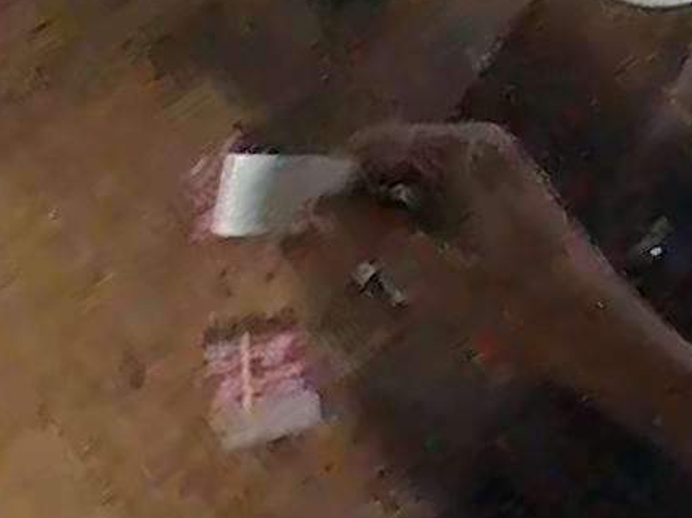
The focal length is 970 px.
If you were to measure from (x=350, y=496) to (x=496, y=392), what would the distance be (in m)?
0.095

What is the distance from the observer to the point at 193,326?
567mm

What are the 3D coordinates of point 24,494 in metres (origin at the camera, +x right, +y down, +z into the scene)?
(-0.167, 0.123, 0.500)

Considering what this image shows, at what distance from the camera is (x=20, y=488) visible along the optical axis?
1.647ft

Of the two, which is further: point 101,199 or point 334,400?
point 101,199

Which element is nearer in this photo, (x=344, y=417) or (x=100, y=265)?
(x=344, y=417)

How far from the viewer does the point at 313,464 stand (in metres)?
0.489

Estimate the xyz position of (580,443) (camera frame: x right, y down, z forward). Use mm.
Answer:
(119, 94, 502)

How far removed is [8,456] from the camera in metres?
0.509

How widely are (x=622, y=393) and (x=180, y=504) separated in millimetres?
228

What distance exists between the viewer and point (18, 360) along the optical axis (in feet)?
1.761

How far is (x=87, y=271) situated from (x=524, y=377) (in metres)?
0.254

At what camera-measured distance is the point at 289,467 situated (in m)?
0.486

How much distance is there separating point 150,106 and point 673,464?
1.277 feet

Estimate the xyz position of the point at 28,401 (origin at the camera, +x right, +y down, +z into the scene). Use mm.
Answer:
(-173, 78, 523)

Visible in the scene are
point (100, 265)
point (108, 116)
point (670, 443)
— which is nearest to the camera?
point (670, 443)

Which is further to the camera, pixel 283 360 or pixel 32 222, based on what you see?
pixel 32 222

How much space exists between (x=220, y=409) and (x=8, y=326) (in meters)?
0.149

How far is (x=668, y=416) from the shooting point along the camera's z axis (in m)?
0.485

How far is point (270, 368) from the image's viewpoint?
500 mm

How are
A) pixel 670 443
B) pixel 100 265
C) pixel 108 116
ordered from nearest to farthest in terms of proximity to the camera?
pixel 670 443 < pixel 100 265 < pixel 108 116

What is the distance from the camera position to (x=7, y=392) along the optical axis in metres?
0.527
